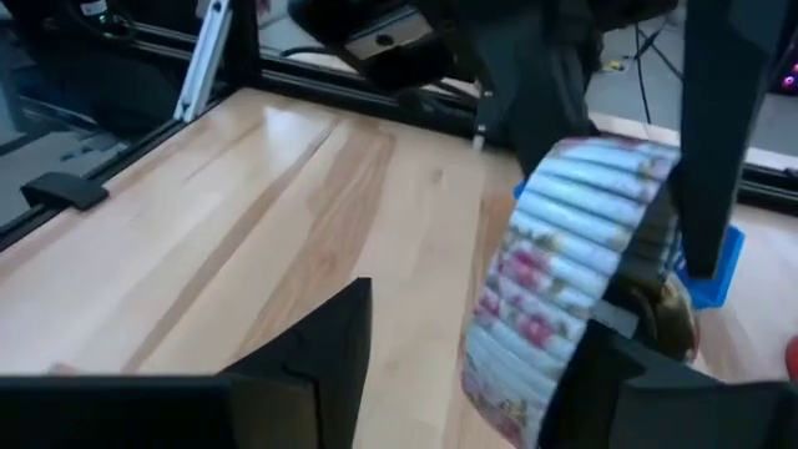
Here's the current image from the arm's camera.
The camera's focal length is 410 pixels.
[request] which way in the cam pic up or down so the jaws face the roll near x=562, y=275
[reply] up
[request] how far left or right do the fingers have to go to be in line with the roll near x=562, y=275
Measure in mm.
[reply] right 18 millimeters
